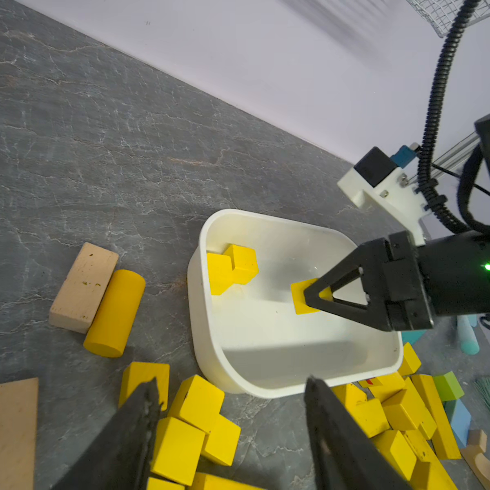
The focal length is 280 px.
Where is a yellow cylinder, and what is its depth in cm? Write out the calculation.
Position in the image: (115, 312)
Opposite edges: (98, 307), (134, 319)
Span in pixels = √((134 − 98)² + (319 − 307)²) = 38 px
Actual span ≈ 2.9 cm
Depth = focal length × actual span ÷ span in pixels = 280 × 2.9 ÷ 38 = 21.4 cm
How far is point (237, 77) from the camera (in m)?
0.517
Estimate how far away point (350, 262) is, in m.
0.225
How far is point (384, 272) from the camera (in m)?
0.203
